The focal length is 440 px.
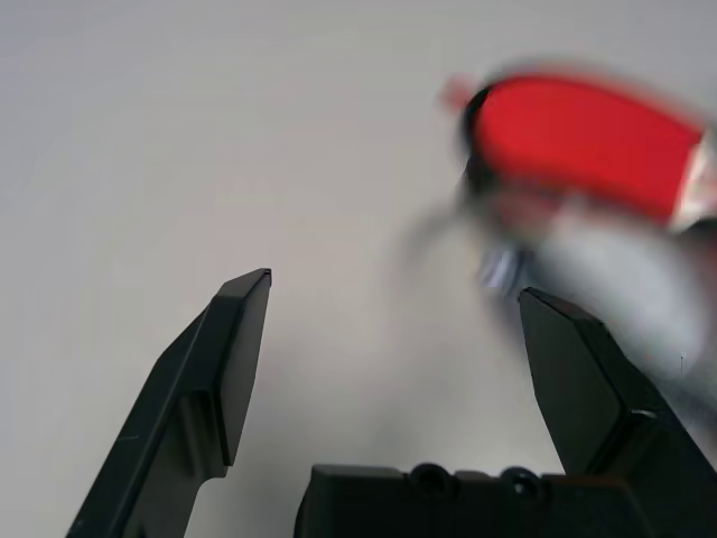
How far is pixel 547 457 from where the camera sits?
0.689 feet

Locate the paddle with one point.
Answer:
(582,139)

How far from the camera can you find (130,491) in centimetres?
6.0

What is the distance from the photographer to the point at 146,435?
0.225 ft

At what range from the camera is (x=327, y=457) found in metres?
0.21
